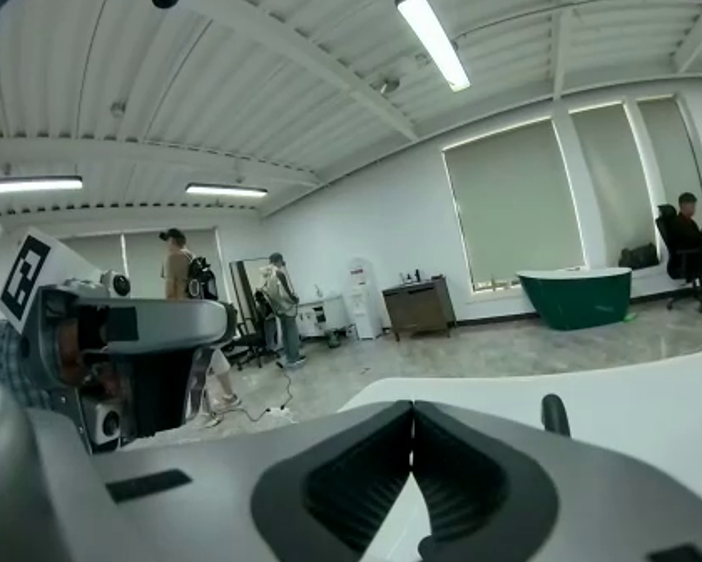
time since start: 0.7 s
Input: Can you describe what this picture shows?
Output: A wide-angle view from a gripper shows a bright white room with a few people, a green and white bathtub, a wooden cabinet and windows with their blinds down, with another gripper-like device at the left.
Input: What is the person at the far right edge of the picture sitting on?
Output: A black office chair
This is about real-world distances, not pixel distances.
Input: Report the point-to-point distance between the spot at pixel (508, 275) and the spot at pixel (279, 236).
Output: 4.63 meters
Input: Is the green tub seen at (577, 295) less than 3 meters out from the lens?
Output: yes
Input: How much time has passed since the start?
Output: 0.7 s
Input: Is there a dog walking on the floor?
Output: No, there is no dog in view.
